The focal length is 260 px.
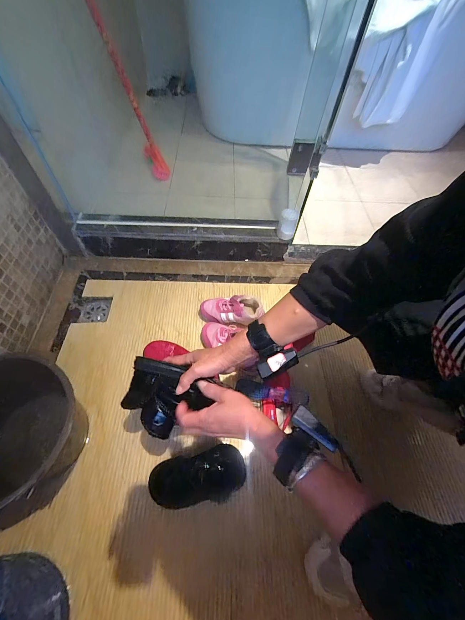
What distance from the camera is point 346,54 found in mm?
1121

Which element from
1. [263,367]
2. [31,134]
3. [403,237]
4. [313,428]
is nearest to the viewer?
[403,237]

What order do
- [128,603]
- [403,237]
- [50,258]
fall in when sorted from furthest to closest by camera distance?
1. [50,258]
2. [128,603]
3. [403,237]

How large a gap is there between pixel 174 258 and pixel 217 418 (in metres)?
0.710

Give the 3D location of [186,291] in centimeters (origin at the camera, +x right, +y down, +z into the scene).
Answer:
(-15.6, -6.4, 87.4)

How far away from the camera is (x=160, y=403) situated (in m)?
0.482

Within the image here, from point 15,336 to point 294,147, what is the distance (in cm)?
90.4

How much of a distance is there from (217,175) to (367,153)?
0.896 m

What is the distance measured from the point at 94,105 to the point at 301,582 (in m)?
1.698

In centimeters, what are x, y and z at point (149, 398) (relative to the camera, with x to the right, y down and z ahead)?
(-15.8, 16.9, 48.9)

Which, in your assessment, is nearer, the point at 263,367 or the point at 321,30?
the point at 263,367

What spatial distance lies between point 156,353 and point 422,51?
4.984 feet

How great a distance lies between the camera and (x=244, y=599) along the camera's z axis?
1.596 ft

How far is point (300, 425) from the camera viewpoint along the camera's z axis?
36.8 centimetres

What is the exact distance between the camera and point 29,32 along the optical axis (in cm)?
88.1

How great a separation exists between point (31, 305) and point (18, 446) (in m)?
0.380

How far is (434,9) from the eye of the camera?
899 millimetres

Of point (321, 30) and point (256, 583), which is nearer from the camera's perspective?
point (256, 583)

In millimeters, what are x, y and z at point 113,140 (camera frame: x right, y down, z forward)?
(-586, -835, 1262)

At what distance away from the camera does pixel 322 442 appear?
14.10 inches

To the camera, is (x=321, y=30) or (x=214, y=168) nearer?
(x=321, y=30)

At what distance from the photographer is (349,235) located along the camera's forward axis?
1055 millimetres

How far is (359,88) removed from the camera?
1065 mm
